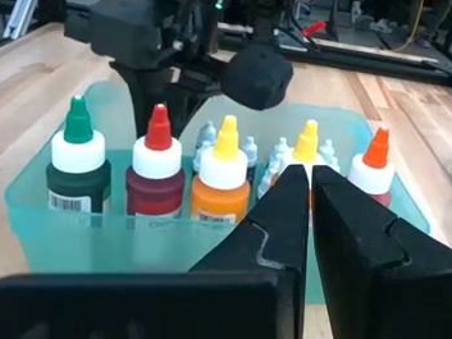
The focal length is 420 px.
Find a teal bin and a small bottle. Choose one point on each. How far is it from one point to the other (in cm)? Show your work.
Teal bin: pixel (72, 242), depth ≈ 21.9 cm
Small bottle: pixel (78, 170), depth ≈ 21.6 cm
Gap in the image plane ≈ 3.9 cm
Depth gap = 21.9 - 21.6 = 0.3 cm
Total distance = sqrt(gap in the image plane^2 + depth gap^2) = sqrt(3.9^2 + 0.3^2) = 3.9 cm
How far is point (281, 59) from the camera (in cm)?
31.4
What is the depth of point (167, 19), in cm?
26.7
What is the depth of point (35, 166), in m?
0.233
